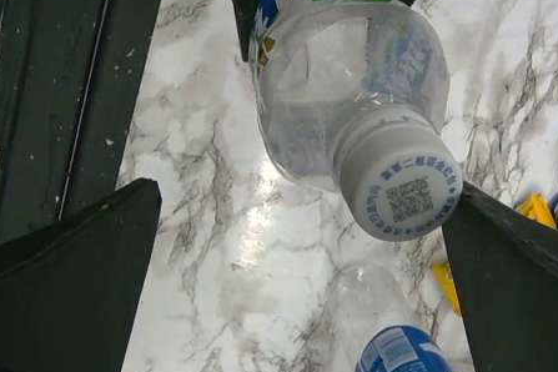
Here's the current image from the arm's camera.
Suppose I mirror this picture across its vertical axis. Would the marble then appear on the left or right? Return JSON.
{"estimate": "left"}
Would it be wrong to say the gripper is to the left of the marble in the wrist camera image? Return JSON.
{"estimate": "no"}
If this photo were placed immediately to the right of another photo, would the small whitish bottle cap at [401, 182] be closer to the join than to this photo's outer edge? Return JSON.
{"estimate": "no"}
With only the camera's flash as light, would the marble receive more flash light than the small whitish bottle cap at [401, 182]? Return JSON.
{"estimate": "no"}
